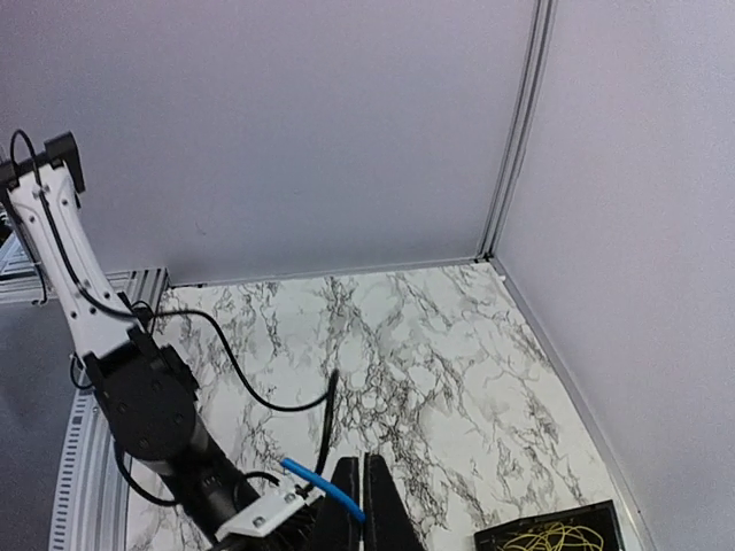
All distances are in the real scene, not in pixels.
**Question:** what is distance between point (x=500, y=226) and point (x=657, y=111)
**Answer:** roughly 47.8 cm

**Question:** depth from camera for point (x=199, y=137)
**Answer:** roughly 62.3 cm

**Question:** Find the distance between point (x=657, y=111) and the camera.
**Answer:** roughly 39.6 cm

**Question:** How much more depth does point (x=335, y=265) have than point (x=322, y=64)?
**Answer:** roughly 27.7 cm

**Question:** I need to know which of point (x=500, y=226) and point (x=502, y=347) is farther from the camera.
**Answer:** point (x=500, y=226)

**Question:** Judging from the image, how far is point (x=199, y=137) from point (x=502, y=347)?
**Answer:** roughly 65.2 cm

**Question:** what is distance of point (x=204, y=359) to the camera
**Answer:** roughly 61.9 cm

